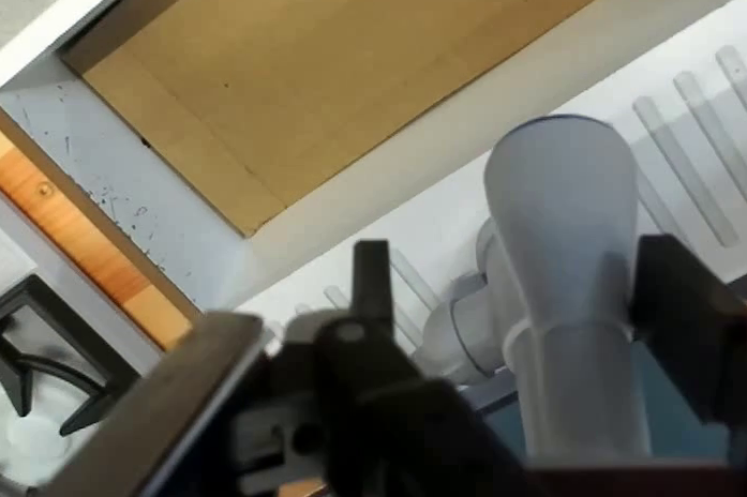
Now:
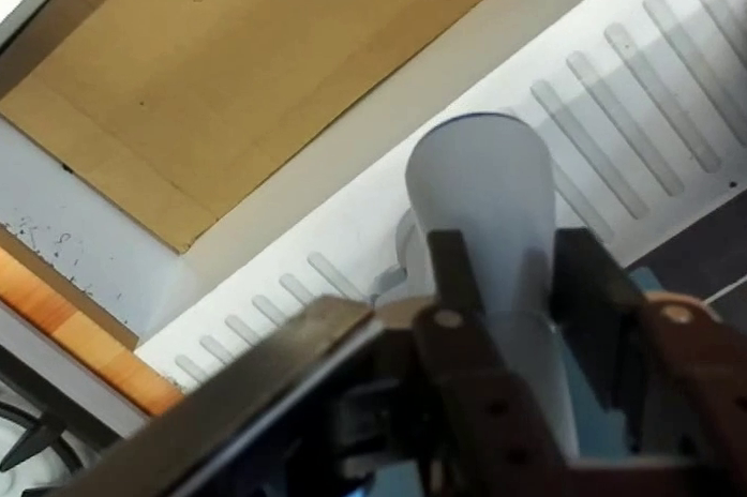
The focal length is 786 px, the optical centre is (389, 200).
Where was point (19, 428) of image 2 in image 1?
[83, 395]
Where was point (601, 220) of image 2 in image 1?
[688, 242]
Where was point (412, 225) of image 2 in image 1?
[492, 233]
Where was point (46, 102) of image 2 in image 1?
[133, 75]
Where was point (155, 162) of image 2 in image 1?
[232, 144]
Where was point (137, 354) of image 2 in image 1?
hidden
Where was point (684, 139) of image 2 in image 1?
out of view
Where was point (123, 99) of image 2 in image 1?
[209, 79]
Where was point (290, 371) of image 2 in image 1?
on the gripper
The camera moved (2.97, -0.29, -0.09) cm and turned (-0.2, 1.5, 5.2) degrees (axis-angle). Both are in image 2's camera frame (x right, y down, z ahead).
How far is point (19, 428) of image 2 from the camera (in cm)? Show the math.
In image 1: (83, 395)
Lens distortion: small
With the camera's turn undone = (83, 395) rotated by (0.2, -1.5, -5.2) degrees = (78, 422)
Disparity in x = 78 - 19 = 59 px
Pixels from centre = 78 - 389 = -311 px
Depth = (focal length * move right - pixels from centre * move ahead) / disparity = (786 * 2.97 - (-311) * (-0.09)) / 59 = (2334.42 - 27.99) / 59 = 2306.43 / 59 = 39.1 cm
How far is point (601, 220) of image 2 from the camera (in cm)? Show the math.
In image 1: (688, 242)
Lens distortion: small
With the camera's turn undone = (688, 242) rotated by (0.2, -1.5, -5.2) degrees = (667, 213)
Disparity in x = 667 - 601 = 66 px
Pixels from centre = 667 - 389 = 278 px
Depth = (focal length * move right - pixels from centre * move ahead) / disparity = (786 * 2.97 - 278 * (-0.09)) / 66 = (2334.42 - (-25.02)) / 66 = 2359.44 / 66 = 35.7 cm
